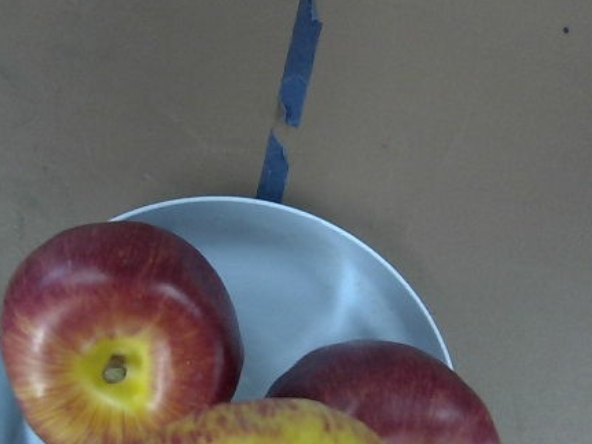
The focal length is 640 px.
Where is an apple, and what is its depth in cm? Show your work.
Position in the image: (118, 329)
Opposite edges: (18, 400), (213, 270)
Size in the image = sqrt((213 - 18)^2 + (400 - 270)^2) = 234 px
Physical size ≈ 6.9 cm
Distance from the camera = focal length * physical size / size in the image = 640 * 6.9 / 234 = 18.9 cm
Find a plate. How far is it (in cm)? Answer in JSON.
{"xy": [308, 287], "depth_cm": 24.4}
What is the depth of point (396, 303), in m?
0.236
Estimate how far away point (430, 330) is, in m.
0.230
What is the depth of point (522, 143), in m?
0.243
